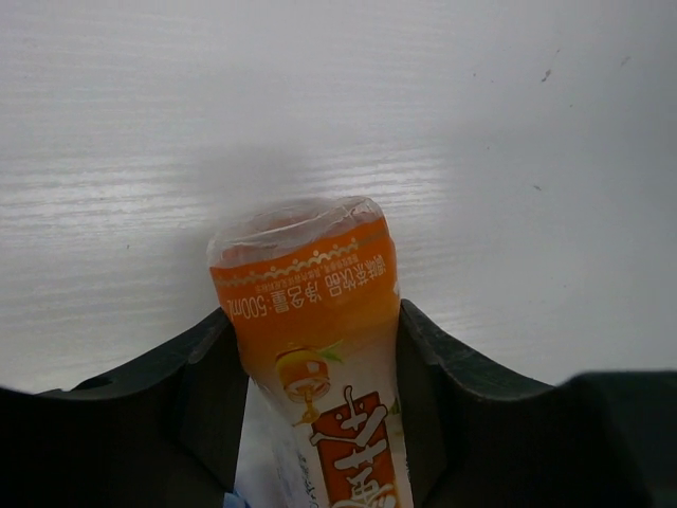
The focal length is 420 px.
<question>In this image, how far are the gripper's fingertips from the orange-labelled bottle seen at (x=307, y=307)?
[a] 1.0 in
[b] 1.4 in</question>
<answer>b</answer>
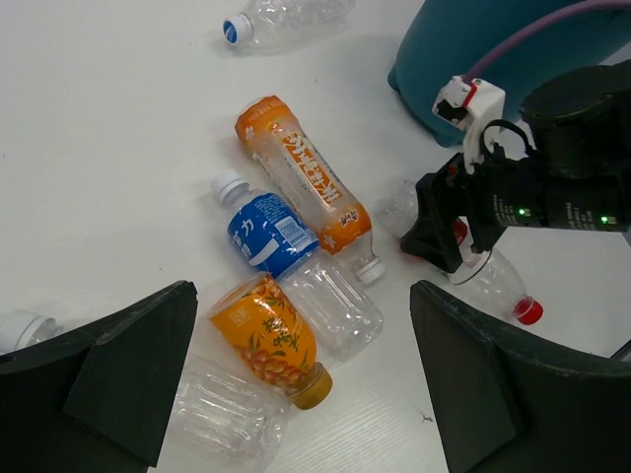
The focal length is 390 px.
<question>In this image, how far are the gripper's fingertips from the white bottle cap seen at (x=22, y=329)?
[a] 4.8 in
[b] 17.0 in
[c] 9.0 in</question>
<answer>c</answer>
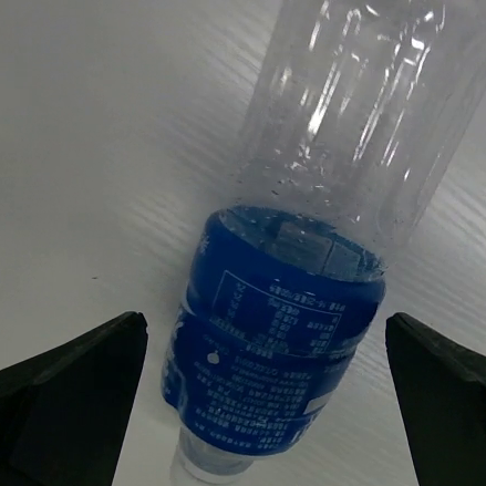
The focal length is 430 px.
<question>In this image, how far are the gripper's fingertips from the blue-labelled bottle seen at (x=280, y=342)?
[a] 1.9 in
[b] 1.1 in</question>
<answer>b</answer>
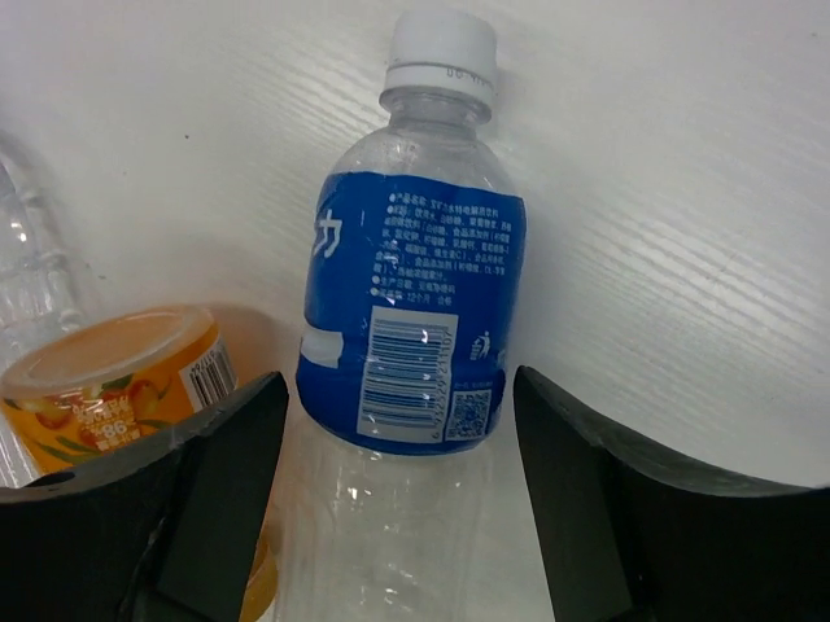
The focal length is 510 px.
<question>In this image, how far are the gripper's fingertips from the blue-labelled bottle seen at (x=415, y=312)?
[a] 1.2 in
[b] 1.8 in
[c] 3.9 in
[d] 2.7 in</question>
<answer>a</answer>
